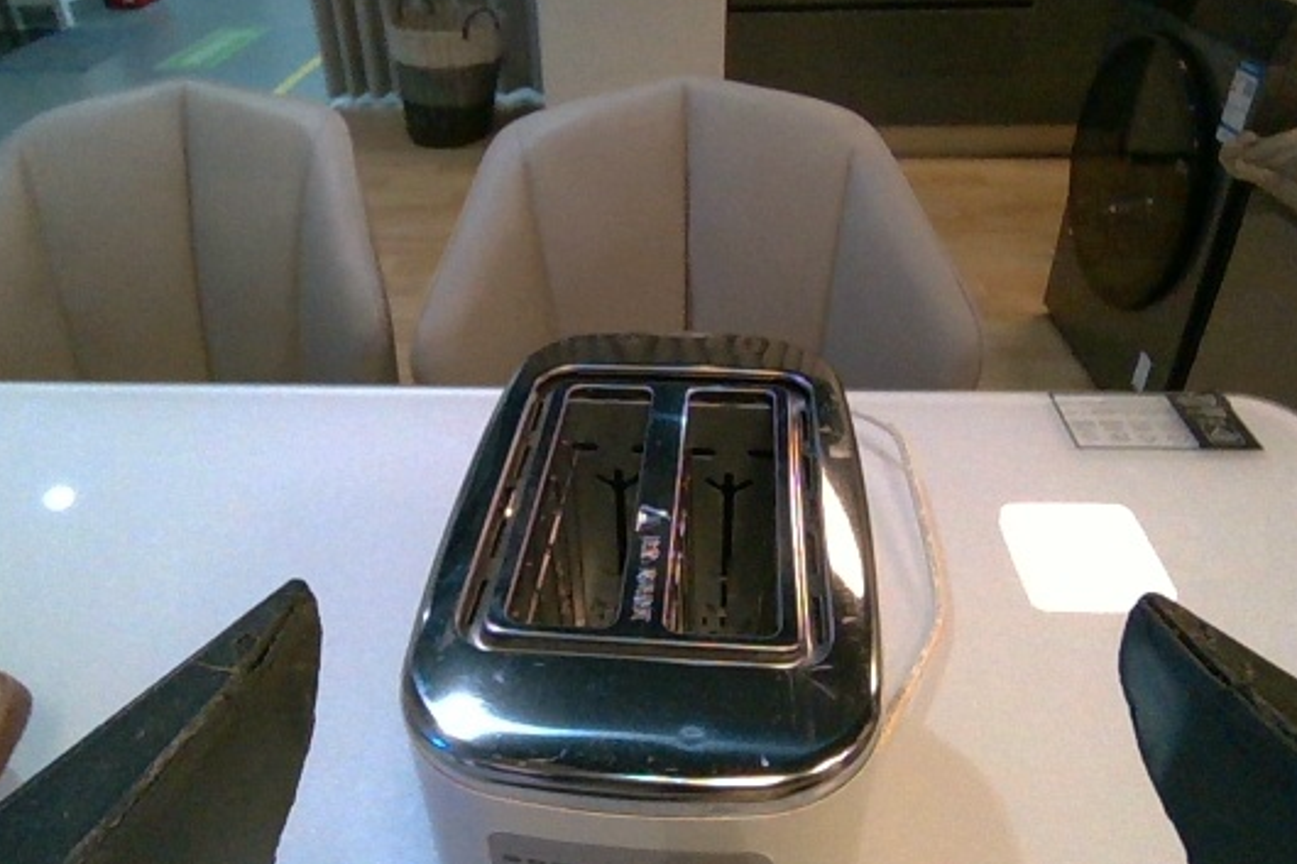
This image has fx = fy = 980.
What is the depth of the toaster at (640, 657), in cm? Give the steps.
Actual span ~ 14.9 cm
Edges: (407, 657), (884, 657)
Span in the image = 884 - 407 = 477 px
Depth = focal length * actual span / span in the image = 980 * 14.9 / 477 = 30.6 cm
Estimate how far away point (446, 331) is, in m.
0.83
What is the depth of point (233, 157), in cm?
94.2
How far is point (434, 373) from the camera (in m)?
0.83
